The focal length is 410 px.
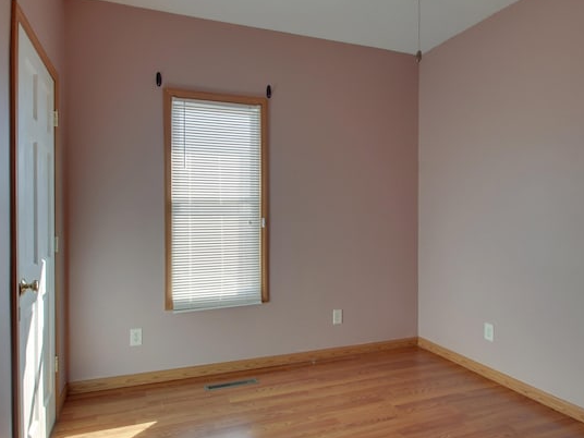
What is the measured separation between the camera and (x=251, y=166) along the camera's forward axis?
3.25 m

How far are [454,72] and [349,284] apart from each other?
2.02m

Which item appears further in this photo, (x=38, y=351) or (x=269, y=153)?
(x=269, y=153)

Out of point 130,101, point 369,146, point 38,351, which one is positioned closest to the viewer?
point 38,351

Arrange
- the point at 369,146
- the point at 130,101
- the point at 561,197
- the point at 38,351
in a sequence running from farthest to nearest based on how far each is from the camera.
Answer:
1. the point at 369,146
2. the point at 130,101
3. the point at 561,197
4. the point at 38,351

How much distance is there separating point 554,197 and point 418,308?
1.67 metres

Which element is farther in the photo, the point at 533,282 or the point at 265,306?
the point at 265,306

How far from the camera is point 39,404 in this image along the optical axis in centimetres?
213

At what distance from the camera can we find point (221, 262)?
3.19 metres

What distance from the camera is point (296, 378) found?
3087mm

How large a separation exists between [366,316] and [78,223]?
2.42 m

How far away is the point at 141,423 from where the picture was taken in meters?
2.47

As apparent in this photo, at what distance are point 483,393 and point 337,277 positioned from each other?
1.39 m

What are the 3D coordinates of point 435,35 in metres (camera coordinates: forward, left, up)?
(3.34, -1.19, 1.53)

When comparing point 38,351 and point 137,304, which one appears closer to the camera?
point 38,351

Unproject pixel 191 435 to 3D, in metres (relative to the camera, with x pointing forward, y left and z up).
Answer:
(2.32, 0.57, -1.22)

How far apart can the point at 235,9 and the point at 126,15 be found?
0.77 metres

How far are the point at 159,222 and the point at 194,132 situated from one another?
723mm

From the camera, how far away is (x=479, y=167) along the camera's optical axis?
3127 millimetres

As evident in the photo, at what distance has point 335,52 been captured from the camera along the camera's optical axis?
349 centimetres

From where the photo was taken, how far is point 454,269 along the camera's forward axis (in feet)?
11.1

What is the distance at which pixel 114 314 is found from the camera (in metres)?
2.95

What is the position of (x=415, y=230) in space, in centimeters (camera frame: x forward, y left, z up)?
(380, -117, -11)
